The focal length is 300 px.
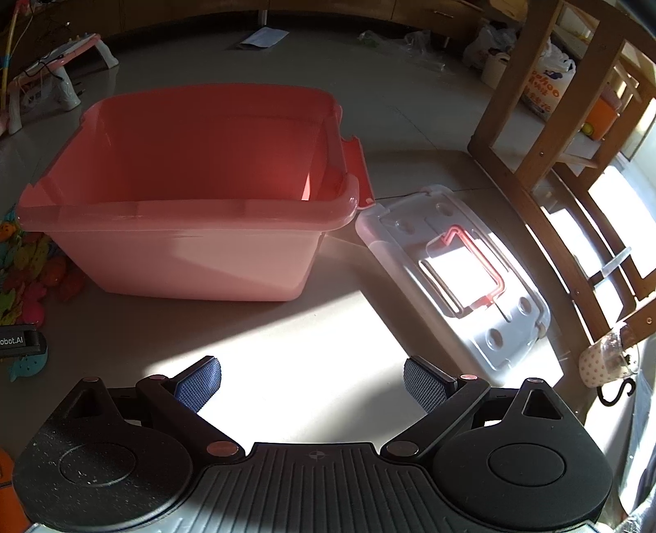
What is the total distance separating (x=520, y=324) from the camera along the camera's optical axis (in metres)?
0.32

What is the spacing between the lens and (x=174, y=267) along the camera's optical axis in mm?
238

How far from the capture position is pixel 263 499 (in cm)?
4.3

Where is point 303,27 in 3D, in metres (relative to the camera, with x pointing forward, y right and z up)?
(0.925, -0.036, 1.068)

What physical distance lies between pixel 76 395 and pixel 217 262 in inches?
6.92

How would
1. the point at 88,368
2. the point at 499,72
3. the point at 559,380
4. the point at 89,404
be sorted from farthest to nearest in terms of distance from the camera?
the point at 499,72 → the point at 559,380 → the point at 88,368 → the point at 89,404

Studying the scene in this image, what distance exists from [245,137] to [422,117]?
19.10 inches

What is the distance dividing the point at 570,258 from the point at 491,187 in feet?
0.67

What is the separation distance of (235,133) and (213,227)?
7.19 inches

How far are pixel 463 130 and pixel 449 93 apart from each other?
0.26 metres

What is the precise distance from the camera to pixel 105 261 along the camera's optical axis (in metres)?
0.23

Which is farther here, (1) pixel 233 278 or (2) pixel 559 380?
(2) pixel 559 380

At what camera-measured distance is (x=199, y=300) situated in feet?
1.00

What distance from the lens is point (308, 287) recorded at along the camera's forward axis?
0.33 meters

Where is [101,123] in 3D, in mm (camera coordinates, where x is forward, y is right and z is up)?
(242, -231, 180)

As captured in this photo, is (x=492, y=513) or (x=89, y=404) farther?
(x=89, y=404)

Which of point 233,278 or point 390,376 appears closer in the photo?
point 233,278

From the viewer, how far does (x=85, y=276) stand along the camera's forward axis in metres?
0.30

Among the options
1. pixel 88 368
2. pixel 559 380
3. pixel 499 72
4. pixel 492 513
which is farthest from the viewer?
pixel 499 72

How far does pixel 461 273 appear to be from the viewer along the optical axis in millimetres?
347

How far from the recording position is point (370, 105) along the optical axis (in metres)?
0.58

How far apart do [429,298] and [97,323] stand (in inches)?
14.50

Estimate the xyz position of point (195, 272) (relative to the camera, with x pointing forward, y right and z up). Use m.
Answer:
(0.248, -0.099, 0.012)
